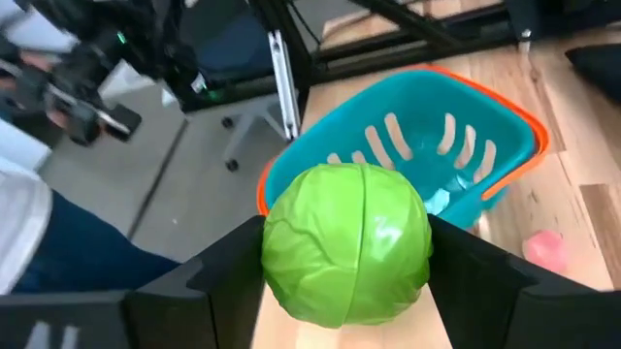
How wide does the green cabbage measure? Tell me briefly.
Something like 1.9 inches.
Say which is more distant from the camera: the green cabbage or the tupperware. Answer in a sentence.
My answer is the tupperware.
